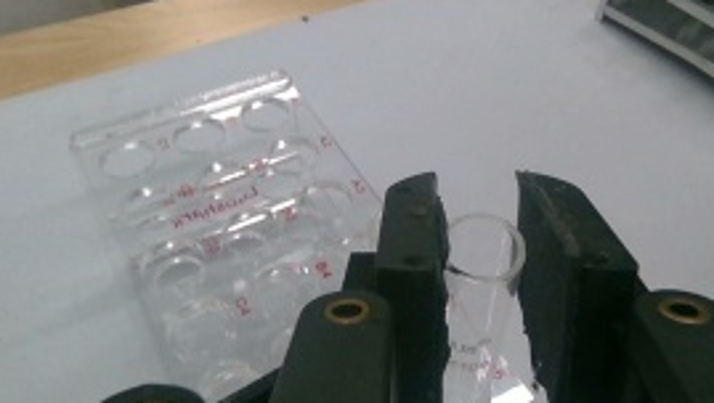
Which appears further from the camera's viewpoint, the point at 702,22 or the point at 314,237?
the point at 702,22

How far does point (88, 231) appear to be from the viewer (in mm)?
268

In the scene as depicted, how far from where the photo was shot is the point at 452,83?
335mm

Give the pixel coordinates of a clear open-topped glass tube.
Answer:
(481,253)

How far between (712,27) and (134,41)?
36.9cm

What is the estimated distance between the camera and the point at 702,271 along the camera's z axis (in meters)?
0.243

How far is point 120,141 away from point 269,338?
0.300 feet

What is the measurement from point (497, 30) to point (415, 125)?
111mm

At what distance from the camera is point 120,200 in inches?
7.29

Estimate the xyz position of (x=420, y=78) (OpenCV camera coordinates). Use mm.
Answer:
(38, -72, 338)

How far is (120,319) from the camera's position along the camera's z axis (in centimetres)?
23.8

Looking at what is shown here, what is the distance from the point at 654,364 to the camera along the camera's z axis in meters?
0.063

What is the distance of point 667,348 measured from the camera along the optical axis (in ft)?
0.202

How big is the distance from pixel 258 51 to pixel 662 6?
256 mm

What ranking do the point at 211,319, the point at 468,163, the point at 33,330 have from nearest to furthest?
the point at 211,319 < the point at 33,330 < the point at 468,163

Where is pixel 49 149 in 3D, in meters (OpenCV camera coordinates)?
(-0.151, -0.025, 0.303)

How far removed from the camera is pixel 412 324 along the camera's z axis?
0.264 ft

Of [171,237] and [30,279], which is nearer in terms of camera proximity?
[171,237]
